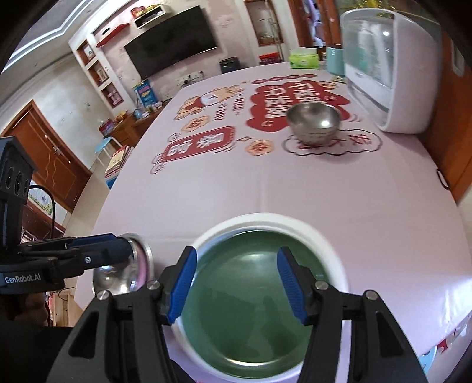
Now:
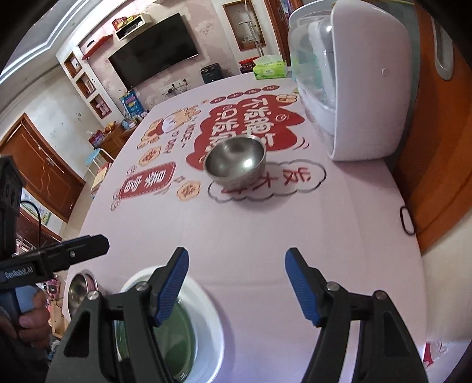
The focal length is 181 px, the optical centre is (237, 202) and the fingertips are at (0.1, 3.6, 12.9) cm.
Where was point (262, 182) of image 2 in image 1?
[334, 142]
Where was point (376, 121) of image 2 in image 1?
[416, 103]
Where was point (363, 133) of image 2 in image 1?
[408, 112]
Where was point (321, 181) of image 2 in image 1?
[379, 145]
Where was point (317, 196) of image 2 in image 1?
[381, 155]
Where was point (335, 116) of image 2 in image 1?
[391, 97]
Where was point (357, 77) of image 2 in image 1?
[407, 70]
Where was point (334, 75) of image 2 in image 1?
[393, 66]
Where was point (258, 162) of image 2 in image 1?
[334, 123]
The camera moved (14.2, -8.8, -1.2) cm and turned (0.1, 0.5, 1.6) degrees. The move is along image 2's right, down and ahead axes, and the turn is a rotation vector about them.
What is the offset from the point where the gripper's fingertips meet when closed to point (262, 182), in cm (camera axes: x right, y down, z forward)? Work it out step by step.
In image 1: (334, 142)
Lens distortion: too large to triangulate
Depth by eye: about 31.8 cm
Right of the camera = (x - centre x) * depth / focal length = (262 - 237) * 31.8 / 181 = 4.4 cm
Down from the camera = (y - centre y) * depth / focal length = (182 - 202) * 31.8 / 181 = -3.5 cm
From the fingertips = (right, down, depth) - fingertips = (4.4, -3.5, 31.8) - (0.1, 3.6, 12.9) = (4.3, -7.1, 18.9) cm
If I closed now, would that point be between the fingertips? no
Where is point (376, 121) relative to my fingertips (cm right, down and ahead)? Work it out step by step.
In image 1: (416, 103)
Lens distortion: too large to triangulate
Depth by eye: about 18.6 cm
Right of the camera: about 20.5 cm
Down from the camera: about -11.9 cm
From the fingertips = (right, down, depth) - fingertips = (20.5, -11.9, 18.6) - (0.1, 3.6, 12.9) = (20.4, -15.5, 5.7) cm
If I closed now, would that point be between the fingertips? no
